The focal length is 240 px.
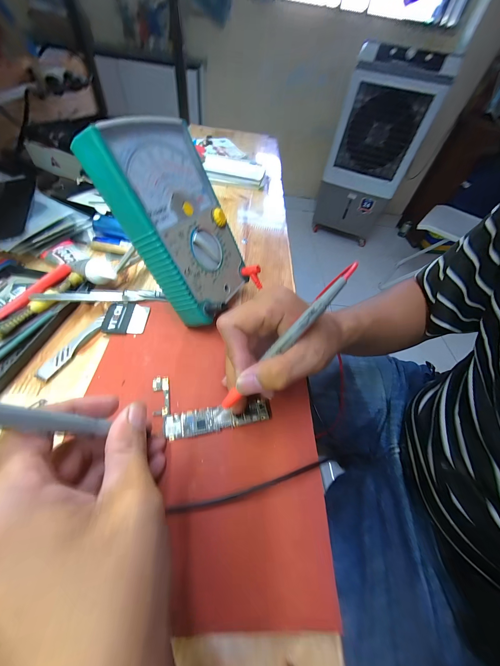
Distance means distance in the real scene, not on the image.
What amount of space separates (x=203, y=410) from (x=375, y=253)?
2238 millimetres

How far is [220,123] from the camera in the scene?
1.963 metres

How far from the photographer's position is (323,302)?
0.165m

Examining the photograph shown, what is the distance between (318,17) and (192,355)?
1971 mm

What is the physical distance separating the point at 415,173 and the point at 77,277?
241.8 centimetres

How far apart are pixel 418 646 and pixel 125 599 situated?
0.337m

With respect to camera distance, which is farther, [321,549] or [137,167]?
[137,167]

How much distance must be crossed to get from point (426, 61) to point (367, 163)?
0.447m

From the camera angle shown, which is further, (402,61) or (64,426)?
(402,61)

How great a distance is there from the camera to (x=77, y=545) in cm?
8.6

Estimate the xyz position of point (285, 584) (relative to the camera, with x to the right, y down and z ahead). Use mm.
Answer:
(21, 153, 145)

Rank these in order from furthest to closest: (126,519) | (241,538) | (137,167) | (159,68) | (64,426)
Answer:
(159,68) → (137,167) → (241,538) → (64,426) → (126,519)

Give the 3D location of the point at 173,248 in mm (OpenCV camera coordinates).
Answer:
(-66, -73, 207)

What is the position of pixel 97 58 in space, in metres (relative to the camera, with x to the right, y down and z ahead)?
(-0.808, -1.462, 1.271)

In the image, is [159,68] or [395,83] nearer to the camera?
[395,83]

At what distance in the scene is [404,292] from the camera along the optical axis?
0.330 metres

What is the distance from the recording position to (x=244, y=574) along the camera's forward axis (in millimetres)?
146

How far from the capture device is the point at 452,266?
0.270 m

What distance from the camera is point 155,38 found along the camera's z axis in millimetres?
1392

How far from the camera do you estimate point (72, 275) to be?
263 mm

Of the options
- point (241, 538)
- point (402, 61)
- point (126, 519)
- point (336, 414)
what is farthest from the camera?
point (402, 61)

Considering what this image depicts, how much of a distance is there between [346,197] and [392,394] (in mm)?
1685

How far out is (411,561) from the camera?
10.96 inches
